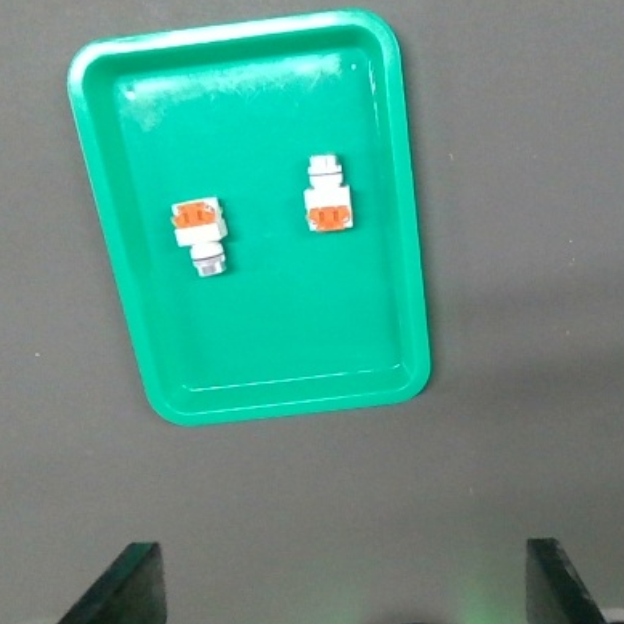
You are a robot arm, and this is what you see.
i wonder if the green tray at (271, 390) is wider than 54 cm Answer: No.
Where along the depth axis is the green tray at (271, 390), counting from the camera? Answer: The depth is 0.589 m.
